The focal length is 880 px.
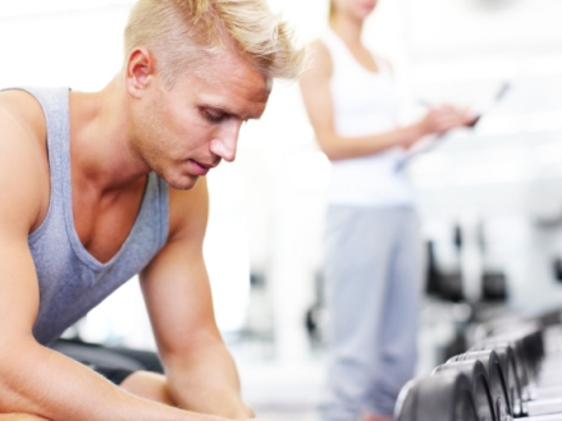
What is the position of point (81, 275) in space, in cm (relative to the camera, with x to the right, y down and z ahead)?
(-31, 10, 139)

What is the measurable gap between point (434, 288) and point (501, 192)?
7.68 ft

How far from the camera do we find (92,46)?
5505 mm

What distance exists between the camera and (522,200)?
24.6 ft

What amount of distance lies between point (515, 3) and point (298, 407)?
332 centimetres

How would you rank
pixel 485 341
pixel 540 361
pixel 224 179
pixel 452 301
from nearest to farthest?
pixel 485 341 → pixel 540 361 → pixel 452 301 → pixel 224 179

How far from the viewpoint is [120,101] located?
1.39 meters

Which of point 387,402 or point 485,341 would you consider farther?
point 387,402

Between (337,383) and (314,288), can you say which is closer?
(337,383)

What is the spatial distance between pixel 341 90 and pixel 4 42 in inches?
148

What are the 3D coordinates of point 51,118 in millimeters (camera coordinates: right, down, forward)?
(-349, -140, 1360)

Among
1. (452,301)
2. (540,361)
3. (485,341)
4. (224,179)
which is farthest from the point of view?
(224,179)

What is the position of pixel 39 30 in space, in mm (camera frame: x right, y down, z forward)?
(-1489, -1112, 5496)

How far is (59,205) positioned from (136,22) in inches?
12.4

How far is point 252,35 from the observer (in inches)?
52.0

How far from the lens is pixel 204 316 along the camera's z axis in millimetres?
1563

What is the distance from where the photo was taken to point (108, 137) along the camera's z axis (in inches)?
55.4

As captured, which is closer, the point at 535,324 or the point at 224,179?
the point at 535,324

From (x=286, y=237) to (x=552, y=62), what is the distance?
257 cm

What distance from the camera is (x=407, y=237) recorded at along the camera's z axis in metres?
2.30

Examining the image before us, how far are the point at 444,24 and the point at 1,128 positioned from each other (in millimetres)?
5726

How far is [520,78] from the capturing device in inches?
278

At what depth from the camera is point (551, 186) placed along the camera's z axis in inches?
296
